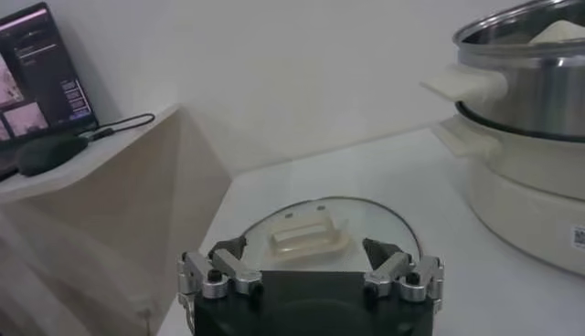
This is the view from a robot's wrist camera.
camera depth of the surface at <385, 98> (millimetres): 621
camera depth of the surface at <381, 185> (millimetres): 506
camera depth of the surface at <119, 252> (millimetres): 886
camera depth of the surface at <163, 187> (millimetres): 767
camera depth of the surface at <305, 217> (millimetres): 390
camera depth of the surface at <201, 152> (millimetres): 713
